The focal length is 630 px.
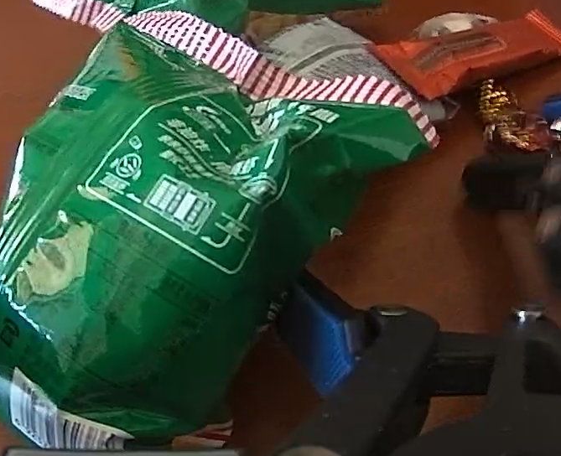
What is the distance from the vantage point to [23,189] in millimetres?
132

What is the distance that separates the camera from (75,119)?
5.46 inches

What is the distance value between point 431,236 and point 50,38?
8.45 inches

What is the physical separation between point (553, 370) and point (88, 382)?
0.275ft

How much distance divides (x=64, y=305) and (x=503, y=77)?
0.693 feet

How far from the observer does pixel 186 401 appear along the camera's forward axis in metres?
0.122

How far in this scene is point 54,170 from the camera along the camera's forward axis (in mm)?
131

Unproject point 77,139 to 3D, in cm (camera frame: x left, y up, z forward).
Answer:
(4.5, 1.9, 13.3)

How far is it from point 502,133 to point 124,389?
0.165 meters

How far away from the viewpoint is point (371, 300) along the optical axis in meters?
0.190

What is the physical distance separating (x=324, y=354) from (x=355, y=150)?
0.139 ft

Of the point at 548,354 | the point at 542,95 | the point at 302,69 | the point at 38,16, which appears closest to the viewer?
the point at 548,354

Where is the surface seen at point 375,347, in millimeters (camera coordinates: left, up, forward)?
(-16, -19, 100)

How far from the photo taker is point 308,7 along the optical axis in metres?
0.245

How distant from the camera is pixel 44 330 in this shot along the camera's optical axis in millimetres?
117

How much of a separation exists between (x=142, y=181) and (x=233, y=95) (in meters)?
0.036

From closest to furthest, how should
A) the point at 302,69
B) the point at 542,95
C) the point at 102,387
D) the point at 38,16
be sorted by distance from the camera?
the point at 102,387 < the point at 302,69 < the point at 542,95 < the point at 38,16

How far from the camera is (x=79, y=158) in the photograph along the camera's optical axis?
13.0 centimetres

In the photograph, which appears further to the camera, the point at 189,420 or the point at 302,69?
the point at 302,69

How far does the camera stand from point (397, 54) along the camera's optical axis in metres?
0.233

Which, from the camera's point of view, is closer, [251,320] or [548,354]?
[548,354]

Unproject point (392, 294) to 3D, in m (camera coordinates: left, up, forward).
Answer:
(-0.035, -0.021, 0.191)
